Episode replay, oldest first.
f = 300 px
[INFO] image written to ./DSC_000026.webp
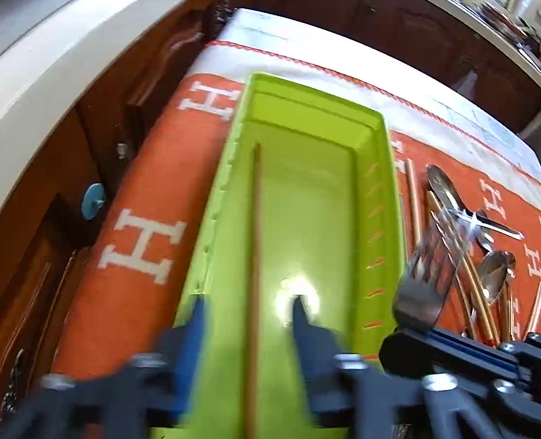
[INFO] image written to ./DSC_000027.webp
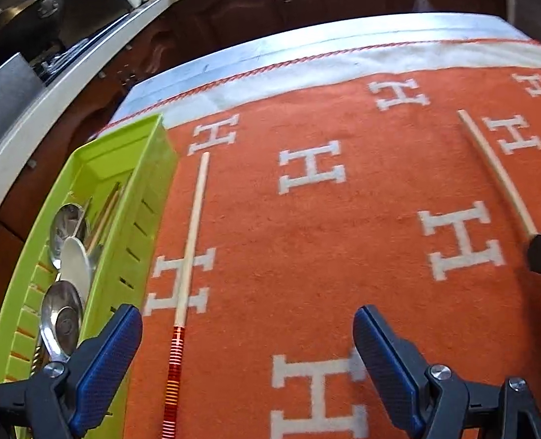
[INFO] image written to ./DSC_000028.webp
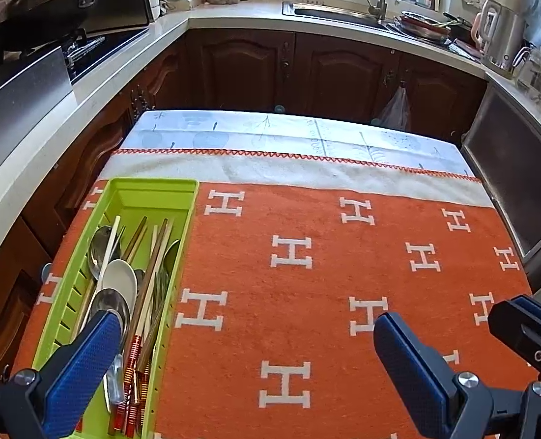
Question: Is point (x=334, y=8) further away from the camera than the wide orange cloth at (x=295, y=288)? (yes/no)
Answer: yes

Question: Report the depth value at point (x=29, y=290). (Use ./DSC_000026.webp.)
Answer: 182 mm

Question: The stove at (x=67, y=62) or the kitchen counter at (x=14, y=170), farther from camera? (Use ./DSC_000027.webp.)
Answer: the stove

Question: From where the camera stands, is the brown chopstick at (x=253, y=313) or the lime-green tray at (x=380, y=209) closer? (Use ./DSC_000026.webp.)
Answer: the brown chopstick

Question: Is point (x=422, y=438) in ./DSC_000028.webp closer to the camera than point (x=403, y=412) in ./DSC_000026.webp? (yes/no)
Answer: no

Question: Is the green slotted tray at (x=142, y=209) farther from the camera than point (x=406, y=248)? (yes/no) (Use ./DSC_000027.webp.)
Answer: yes

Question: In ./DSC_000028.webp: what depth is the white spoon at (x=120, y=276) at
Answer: 272 mm

